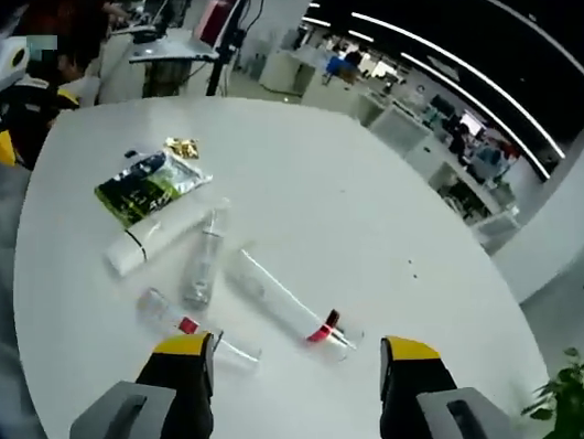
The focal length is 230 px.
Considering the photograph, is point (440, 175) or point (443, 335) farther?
point (440, 175)

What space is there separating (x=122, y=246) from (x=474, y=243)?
102.1cm

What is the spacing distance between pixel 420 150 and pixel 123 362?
7.910ft

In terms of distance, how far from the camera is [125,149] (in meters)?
0.33

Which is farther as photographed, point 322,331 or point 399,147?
point 399,147

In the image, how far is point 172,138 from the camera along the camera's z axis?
0.41 meters

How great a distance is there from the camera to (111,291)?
18.4 centimetres

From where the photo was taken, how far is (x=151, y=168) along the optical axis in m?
0.32

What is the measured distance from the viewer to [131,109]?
1.414 ft

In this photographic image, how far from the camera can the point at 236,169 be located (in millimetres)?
409

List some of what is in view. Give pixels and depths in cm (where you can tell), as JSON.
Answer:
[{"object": "white tube", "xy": [155, 239], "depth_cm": 22.5}, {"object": "red band", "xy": [323, 328]}]

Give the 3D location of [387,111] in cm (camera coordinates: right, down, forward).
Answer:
(68.9, -79.4, 147.1)

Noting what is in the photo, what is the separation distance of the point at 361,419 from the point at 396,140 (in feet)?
6.17

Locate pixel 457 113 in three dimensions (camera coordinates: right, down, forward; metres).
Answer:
(3.795, -2.523, 3.950)

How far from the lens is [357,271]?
34.7cm

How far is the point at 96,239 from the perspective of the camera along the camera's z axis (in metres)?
0.21

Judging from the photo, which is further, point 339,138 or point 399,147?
point 399,147

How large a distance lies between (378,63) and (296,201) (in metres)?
5.74
